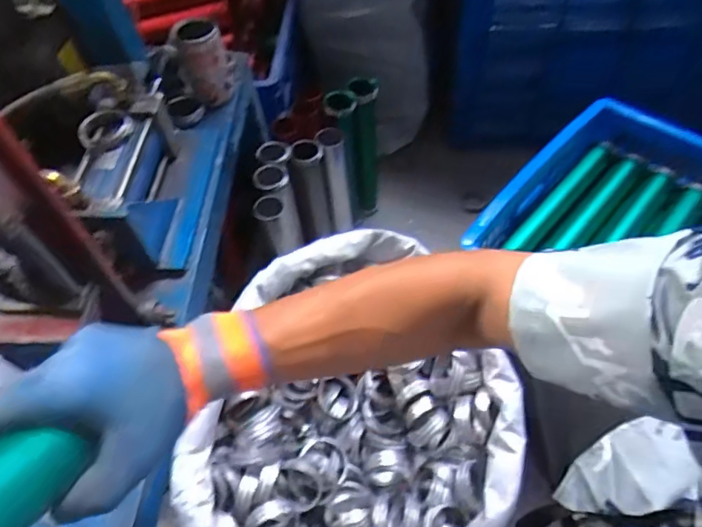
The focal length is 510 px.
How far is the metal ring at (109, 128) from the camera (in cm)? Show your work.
Endpoints: (77, 130), (134, 130)
Real span ~ 6.9 cm
Apparent span = 134 - 77 = 57 px
Depth = focal length * real span / apparent span = 510 * 6.9 / 57 = 61.7 cm
